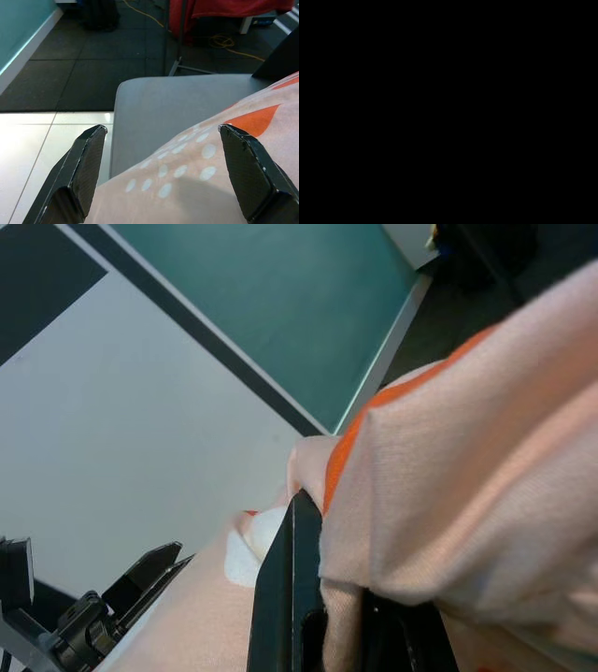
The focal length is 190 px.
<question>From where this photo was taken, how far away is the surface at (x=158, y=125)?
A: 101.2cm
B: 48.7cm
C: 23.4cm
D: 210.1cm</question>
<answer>B</answer>
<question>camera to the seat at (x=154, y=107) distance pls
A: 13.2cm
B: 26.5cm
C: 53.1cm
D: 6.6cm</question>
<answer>C</answer>
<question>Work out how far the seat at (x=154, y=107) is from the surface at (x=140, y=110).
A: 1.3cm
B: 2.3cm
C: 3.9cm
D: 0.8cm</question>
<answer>C</answer>
